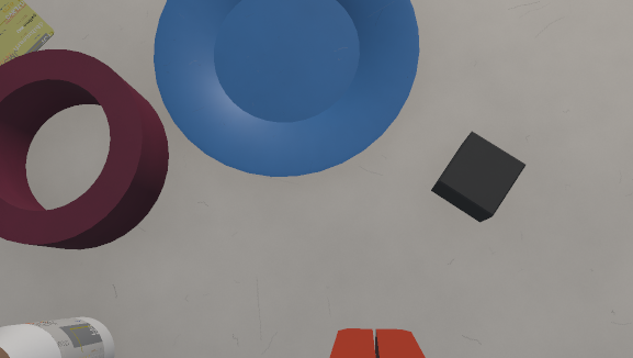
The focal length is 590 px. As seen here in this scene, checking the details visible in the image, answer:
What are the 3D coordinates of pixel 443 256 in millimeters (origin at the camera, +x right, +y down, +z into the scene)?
(75, 46, 351)

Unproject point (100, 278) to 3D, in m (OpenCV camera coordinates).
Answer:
(-0.133, 0.061, 0.362)

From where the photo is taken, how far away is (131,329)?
35.5 centimetres

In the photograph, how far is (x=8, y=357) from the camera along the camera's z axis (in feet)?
0.851

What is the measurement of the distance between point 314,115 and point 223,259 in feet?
0.343

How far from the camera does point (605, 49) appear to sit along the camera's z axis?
0.367 m

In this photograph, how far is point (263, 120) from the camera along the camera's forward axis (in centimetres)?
36.8

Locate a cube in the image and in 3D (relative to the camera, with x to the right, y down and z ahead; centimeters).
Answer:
[478,177], at (8.8, -0.1, 32.4)

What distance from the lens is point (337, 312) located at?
349mm

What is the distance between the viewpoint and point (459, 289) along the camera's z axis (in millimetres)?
347

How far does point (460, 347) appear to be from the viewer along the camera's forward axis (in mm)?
342

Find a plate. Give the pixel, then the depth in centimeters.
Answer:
[286, 51], 37.6 centimeters

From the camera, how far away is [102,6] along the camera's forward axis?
0.394m
